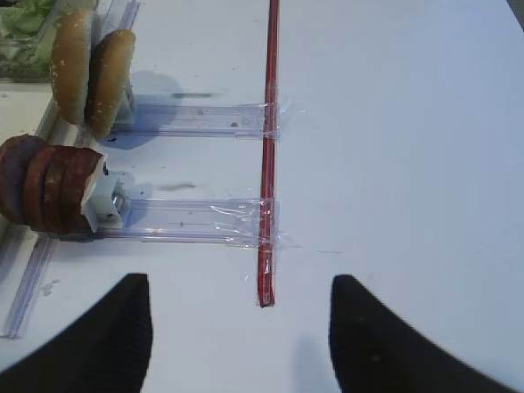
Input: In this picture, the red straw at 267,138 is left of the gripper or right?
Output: Right, as far as I can tell.
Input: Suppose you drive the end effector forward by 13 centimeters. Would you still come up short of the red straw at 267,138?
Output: yes
